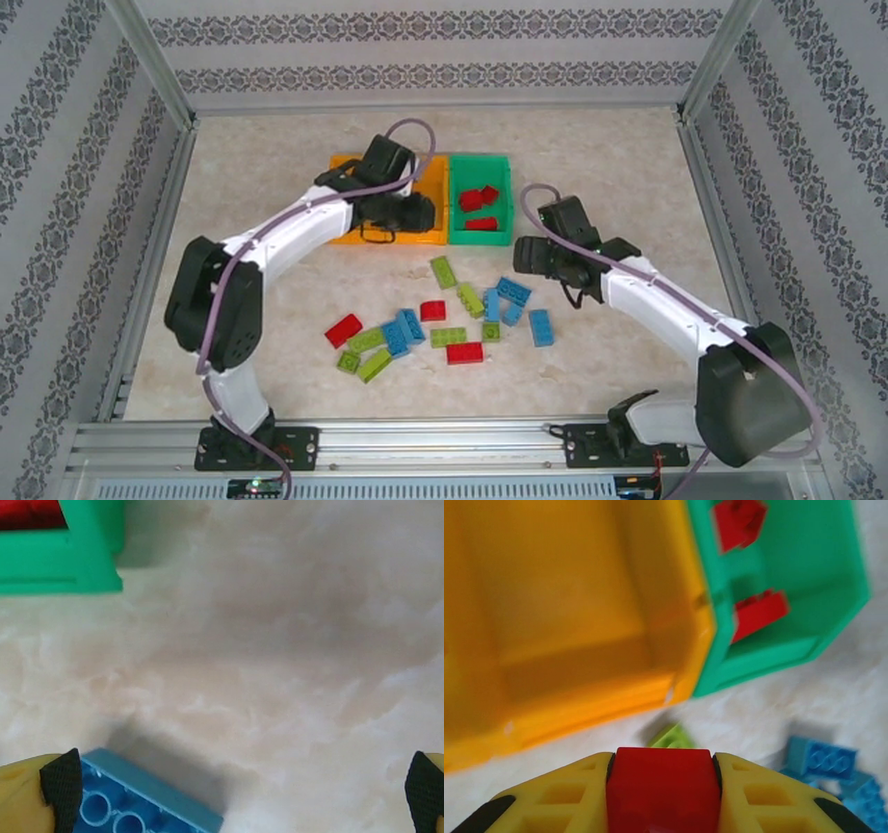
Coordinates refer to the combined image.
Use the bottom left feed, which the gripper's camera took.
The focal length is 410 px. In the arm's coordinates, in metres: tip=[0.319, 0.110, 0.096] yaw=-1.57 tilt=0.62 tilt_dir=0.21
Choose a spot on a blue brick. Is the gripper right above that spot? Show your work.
Blue brick: pixel (141, 818)
Where the gripper would land: (270, 730)
Gap right in the picture ≈ -0.049 m
Gap up in the picture ≈ -0.032 m
Picture right, in the arm's axes = (cos(yaw), sin(yaw)) = (cos(-1.57), sin(-1.57)) = (0.001, -1.000)
Picture up, in the arm's axes = (-sin(yaw), cos(yaw)) = (1.000, 0.001)
Move = gap right · picture right + gap up · picture up = -0.049 · (0.001, -1.000) + (-0.032) · (1.000, 0.001) = (-0.032, 0.049) m
Target = tip + move = (0.319, 0.110) + (-0.032, 0.049) = (0.287, 0.159) m
Distance to move = √((-0.032)² + 0.049²) = 0.059 m
Lined up (within 0.02 m)? 0.059 ≥ 0.02, so no
